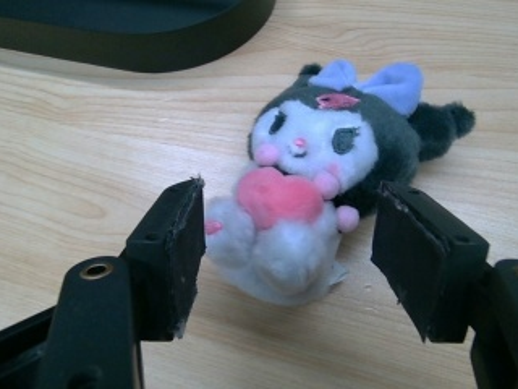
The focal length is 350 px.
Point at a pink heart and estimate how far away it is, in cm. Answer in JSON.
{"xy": [277, 196], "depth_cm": 12.5}
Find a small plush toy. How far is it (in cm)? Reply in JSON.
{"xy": [347, 133], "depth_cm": 13.9}
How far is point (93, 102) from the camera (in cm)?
21.4
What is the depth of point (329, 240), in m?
0.130
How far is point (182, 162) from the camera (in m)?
0.191
